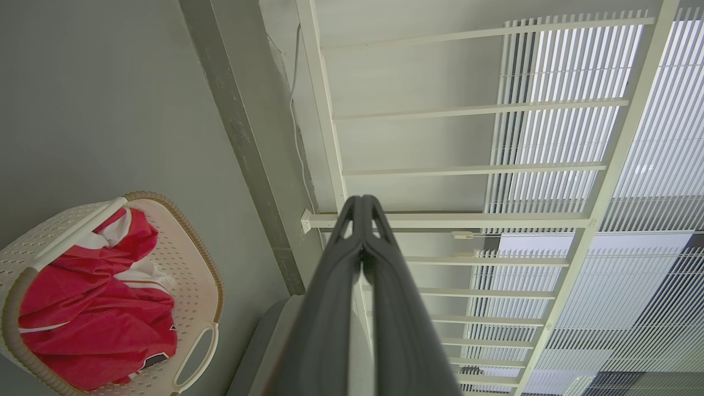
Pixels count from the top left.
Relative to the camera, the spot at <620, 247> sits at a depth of 101.1 cm.
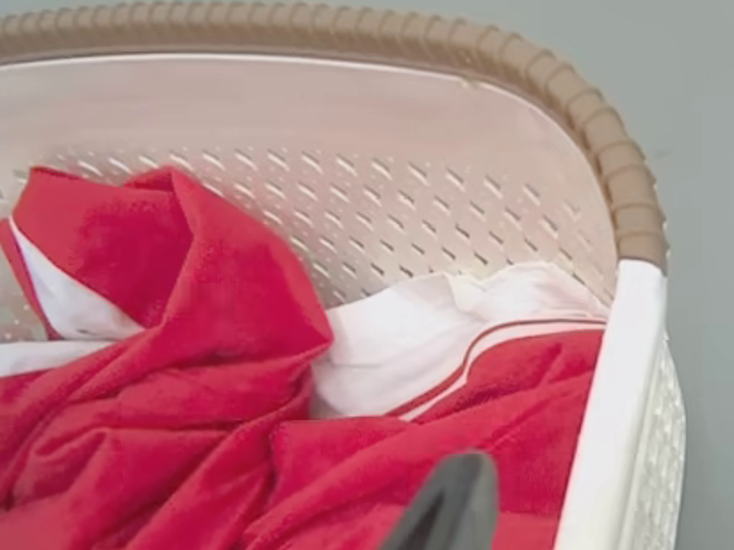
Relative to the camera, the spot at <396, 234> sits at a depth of 30.3 cm.
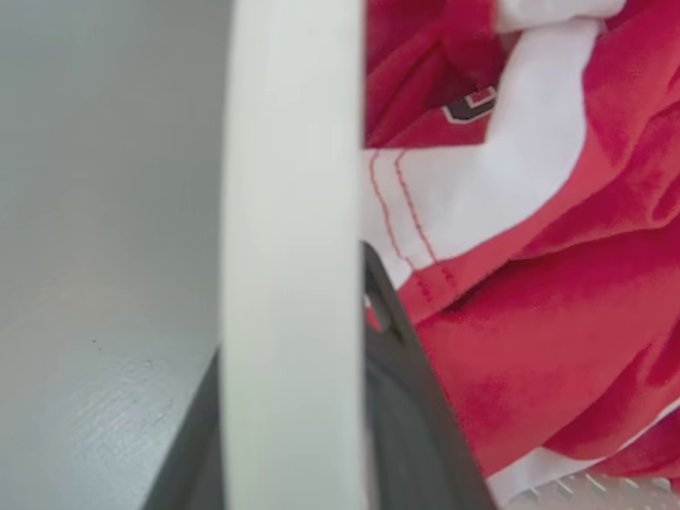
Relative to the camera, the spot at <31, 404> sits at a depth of 19.9 cm.
